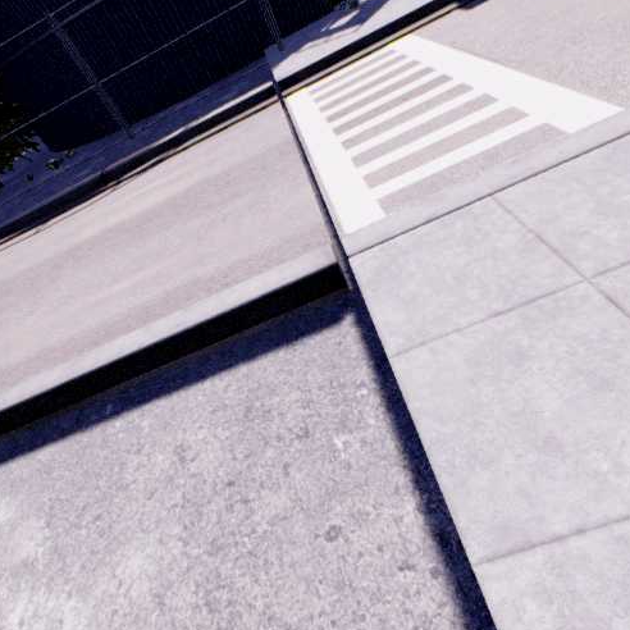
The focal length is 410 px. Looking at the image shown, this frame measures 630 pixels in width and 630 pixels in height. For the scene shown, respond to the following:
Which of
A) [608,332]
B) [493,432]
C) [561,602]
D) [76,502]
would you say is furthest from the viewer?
[76,502]

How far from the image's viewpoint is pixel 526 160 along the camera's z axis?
3.51 meters

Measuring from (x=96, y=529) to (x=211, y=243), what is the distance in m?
3.59

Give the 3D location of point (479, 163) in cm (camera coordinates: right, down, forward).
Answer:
(170, -154, 435)

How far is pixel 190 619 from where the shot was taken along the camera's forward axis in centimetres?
231

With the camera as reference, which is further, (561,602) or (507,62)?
(507,62)

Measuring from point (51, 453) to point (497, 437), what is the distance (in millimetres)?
4146

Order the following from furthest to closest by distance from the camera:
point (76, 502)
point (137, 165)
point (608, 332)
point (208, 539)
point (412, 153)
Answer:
point (137, 165) → point (412, 153) → point (76, 502) → point (208, 539) → point (608, 332)

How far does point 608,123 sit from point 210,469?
422 centimetres

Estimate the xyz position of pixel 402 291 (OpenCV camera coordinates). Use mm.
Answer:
(638, -161, 2989)

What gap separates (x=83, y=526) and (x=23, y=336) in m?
3.77

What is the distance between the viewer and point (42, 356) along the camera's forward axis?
5.15 m

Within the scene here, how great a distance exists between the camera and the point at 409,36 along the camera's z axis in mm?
8959

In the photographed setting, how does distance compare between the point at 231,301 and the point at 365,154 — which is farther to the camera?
the point at 365,154

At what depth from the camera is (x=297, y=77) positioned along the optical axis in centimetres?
958

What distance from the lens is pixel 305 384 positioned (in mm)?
3346

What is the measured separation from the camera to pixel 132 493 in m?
3.23

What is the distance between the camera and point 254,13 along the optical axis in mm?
13162

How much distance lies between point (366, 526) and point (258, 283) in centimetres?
228

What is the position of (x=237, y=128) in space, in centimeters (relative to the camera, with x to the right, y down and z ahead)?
(-166, -397, 924)

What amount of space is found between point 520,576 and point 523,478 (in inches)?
16.1

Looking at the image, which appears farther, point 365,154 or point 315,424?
point 365,154

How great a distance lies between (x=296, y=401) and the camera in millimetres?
3253
